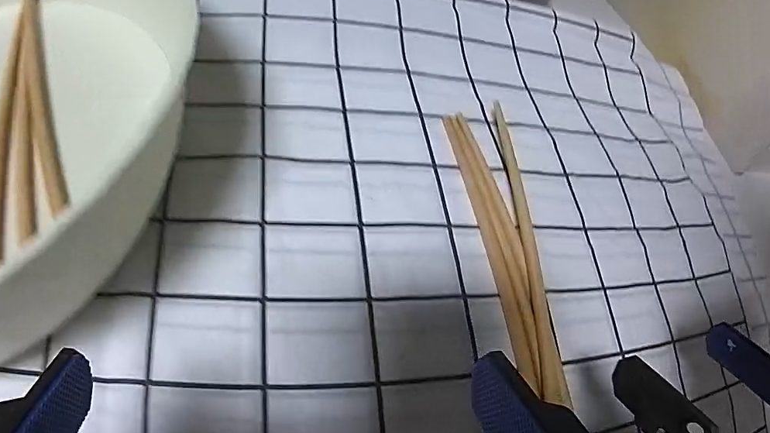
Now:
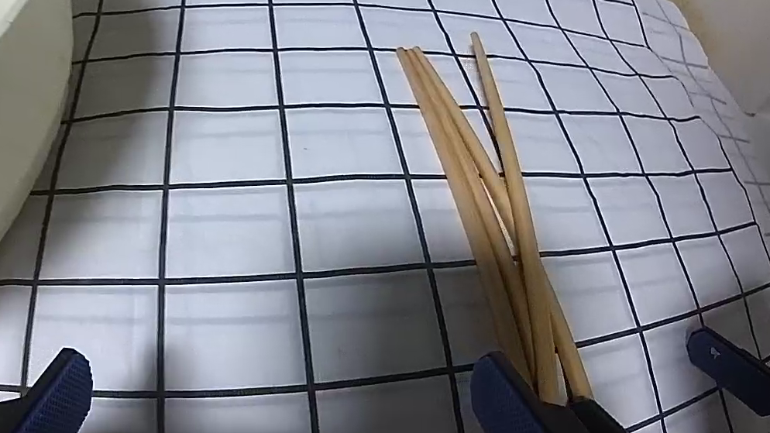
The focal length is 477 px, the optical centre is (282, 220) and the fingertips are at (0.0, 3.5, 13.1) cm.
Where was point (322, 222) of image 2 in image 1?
[385, 259]
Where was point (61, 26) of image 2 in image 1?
[182, 90]
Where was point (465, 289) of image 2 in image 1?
[491, 315]
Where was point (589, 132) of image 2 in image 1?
[591, 192]
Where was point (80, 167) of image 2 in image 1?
[187, 200]
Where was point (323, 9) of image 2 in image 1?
[381, 74]
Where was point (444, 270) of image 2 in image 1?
[476, 300]
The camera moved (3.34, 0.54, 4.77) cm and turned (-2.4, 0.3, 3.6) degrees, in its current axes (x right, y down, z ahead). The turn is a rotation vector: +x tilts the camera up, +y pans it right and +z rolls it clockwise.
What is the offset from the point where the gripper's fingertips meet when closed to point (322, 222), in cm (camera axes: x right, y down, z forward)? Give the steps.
Same point in image 1: (385, 259)
Lens distortion: small
With the camera's turn undone = (385, 259) rotated by (2.4, -0.3, -3.6) degrees = (384, 232)
Disparity in x = 384 − 322 = 62 px
Pixels from centre = 384 − 282 = 102 px
Depth = (focal length × move right − pixels from centre × move ahead) ÷ disparity = (477 × 3.34 − 102 × 4.77) ÷ 62 = (1593.18 − 486.54) ÷ 62 = 1106.64 ÷ 62 = 17.8 cm
Right of the camera = (x − centre x) × depth ÷ focal length = (322 − 282) × 17.8 ÷ 477 = 1.5 cm
Down from the camera = (y − centre y) × depth ÷ focal length = (222 − 220) × 17.8 ÷ 477 = 0.1 cm
Offset = (right, down, depth) − fingertips = (1.5, 0.1, 17.8) − (0.0, 3.5, 13.1) = (1.5, -3.4, 4.7) cm
If I closed now, would that point be between the fingertips? no
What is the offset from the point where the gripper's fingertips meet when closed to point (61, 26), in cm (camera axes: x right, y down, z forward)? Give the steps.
Same point in image 1: (182, 90)
Lens distortion: too large to triangulate
Depth by eye ≈ 15.3 cm
Right of the camera ≈ -8.2 cm
Down from the camera ≈ -7.2 cm
Offset = (right, down, depth) − fingertips = (-8.2, -7.2, 15.3) − (0.0, 3.5, 13.1) = (-8.2, -10.7, 2.2) cm
If I closed now, would that point be between the fingertips? no
